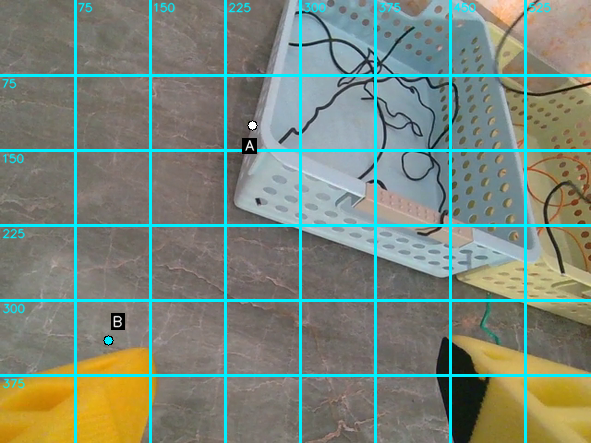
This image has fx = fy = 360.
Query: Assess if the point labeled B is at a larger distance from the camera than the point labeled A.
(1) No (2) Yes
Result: 1
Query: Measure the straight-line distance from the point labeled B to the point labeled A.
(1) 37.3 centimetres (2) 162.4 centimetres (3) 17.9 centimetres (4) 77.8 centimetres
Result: 3
